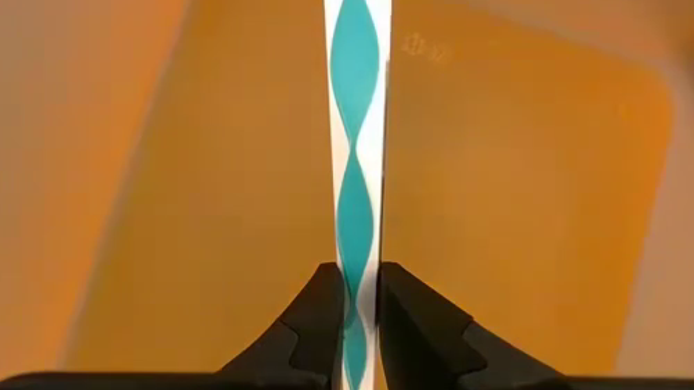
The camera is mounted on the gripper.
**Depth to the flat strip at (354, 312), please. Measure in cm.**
9.3

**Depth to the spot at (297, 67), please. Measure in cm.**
14.1

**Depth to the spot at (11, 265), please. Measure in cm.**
12.5

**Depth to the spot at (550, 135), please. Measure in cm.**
14.9

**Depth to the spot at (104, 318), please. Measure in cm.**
12.7

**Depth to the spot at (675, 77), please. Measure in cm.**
15.4

